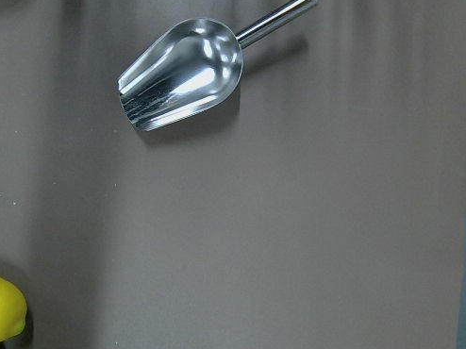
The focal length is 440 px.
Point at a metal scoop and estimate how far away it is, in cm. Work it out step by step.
Location: (188, 72)
Endpoints: (196, 19), (238, 79)
Apparent size = sqrt((238 - 196)^2 + (79 - 19)^2) = 73 px
Physical size: about 8.0 cm
Distance from the camera = focal length * physical size / apparent size = 440 * 8.0 / 73 = 48.2 cm
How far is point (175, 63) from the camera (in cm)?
48.7
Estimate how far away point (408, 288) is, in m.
0.51
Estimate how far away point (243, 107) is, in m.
0.51
